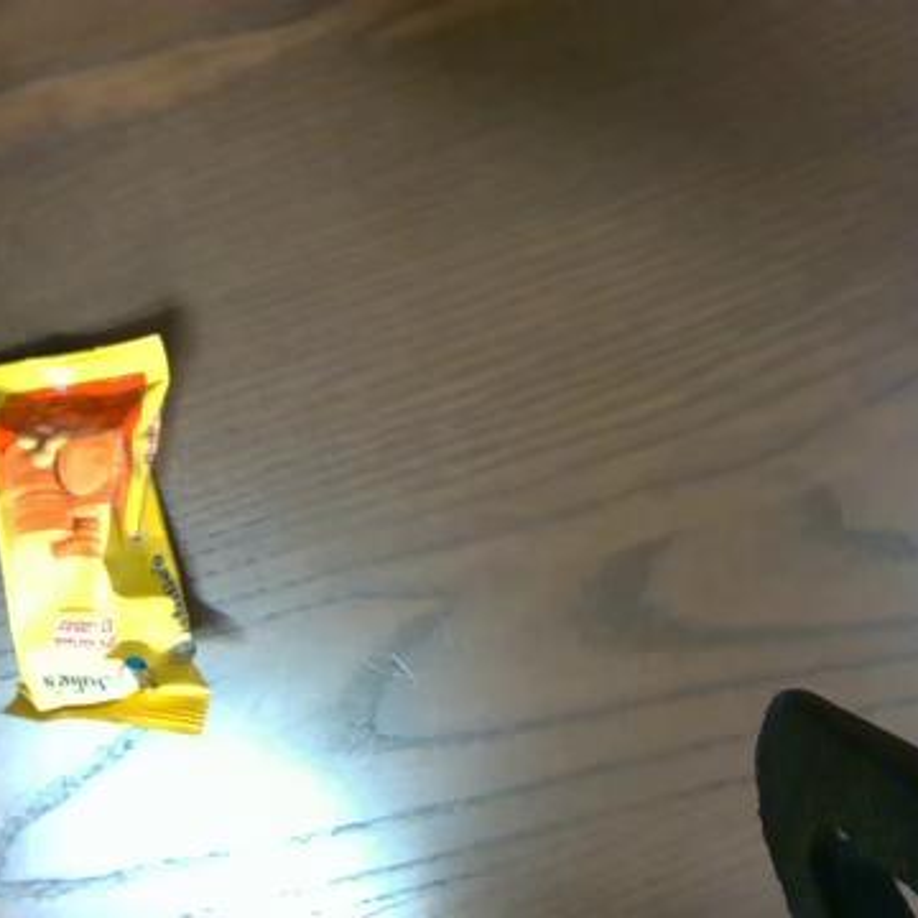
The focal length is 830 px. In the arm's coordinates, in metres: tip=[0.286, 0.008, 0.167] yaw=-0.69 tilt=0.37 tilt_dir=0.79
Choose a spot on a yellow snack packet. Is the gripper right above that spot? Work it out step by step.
Yellow snack packet: pixel (65, 409)
Spot straight below the gripper: (328, 527)
Error right in the picture ~ -0.079 m
Error up in the picture ~ 0.038 m
Picture right, in the arm's axes = (cos(yaw), sin(yaw)) = (cos(-0.69), sin(-0.69)) = (0.771, -0.637)
Picture up, in the arm's axes = (-sin(yaw), cos(yaw)) = (0.637, 0.771)
Move = error right * picture right + error up * picture up = -0.079 * (0.771, -0.637) + 0.038 * (0.637, 0.771) = (-0.037, 0.080) m
Goal = tip + move = (0.286, 0.008) + (-0.037, 0.080) = (0.249, 0.088) m
Distance to move = sqrt((-0.037)**2 + 0.080**2) = 0.088 m
Lined up (within 0.02 m)? 0.088 >= 0.02, so no
